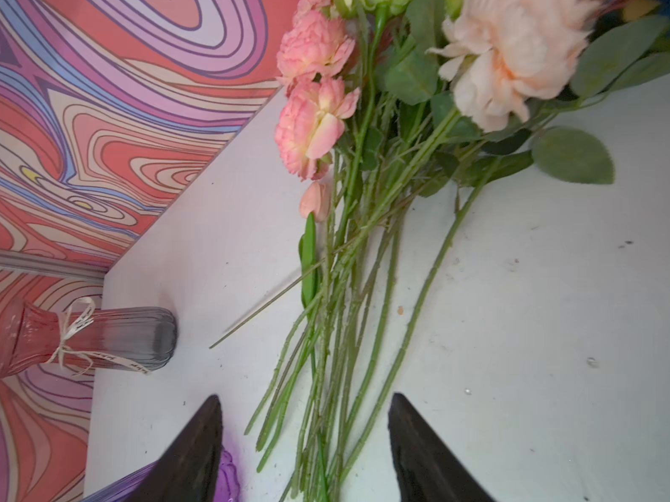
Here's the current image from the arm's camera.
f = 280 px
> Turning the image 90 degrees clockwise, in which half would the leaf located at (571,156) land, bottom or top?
Bottom.
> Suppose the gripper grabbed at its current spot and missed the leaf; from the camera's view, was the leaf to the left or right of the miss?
Right.
